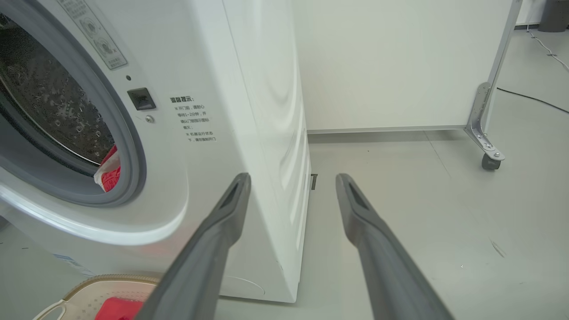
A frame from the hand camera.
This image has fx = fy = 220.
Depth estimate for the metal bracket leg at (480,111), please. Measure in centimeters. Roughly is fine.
71 cm
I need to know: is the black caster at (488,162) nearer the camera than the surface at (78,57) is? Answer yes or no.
No
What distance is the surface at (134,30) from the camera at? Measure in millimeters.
149 mm
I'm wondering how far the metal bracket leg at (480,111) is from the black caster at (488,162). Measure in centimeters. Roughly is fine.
19 cm
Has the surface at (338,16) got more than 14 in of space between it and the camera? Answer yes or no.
Yes
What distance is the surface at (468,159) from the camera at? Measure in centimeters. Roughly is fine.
70 cm
